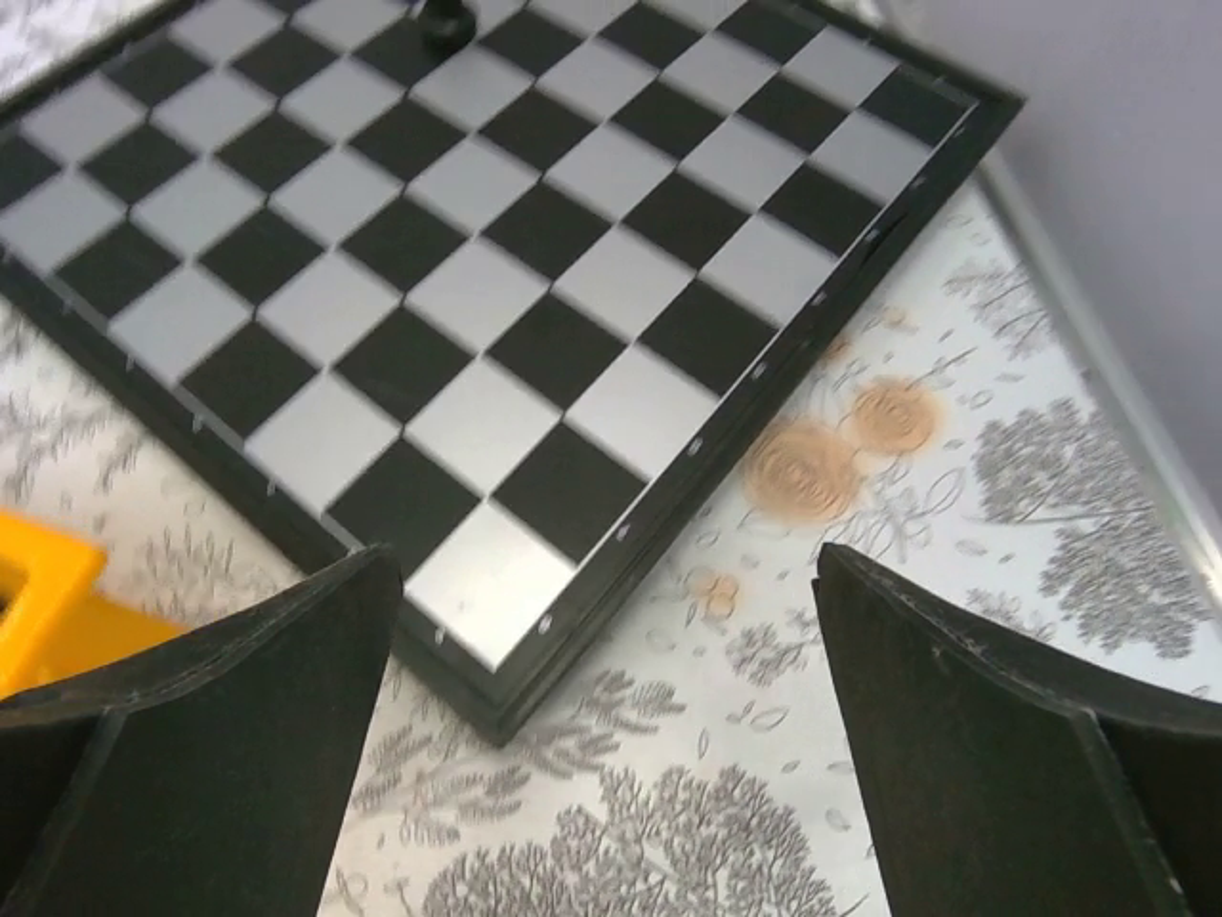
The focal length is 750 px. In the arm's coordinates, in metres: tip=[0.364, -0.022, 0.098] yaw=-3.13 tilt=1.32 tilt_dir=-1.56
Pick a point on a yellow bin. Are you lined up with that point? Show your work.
Yellow bin: pixel (62, 629)
Spot straight below the gripper: (607, 657)
Error right in the image ≈ -0.115 m
Error up in the image ≈ -0.011 m (as if seen from straight overhead; perspective puts the point's pixel above the landing spot)
Image right, in the arm's axes = (cos(yaw), sin(yaw)) = (cos(-3.13), sin(-3.13)) = (-1.000, -0.012)
Image up, in the arm's axes = (-sin(yaw), cos(yaw)) = (0.012, -1.000)
Move = error right × image right + error up × image up = -0.115 × (-1.000, -0.012) + (-0.011) × (0.012, -1.000) = (0.115, 0.012) m
Goal = tip + move = (0.364, -0.022) + (0.115, 0.012) = (0.479, -0.010) m
Distance to move = √(0.115² + 0.012²) = 0.116 m
Lined up (within 0.02 m)? 0.116 ≥ 0.02, so no
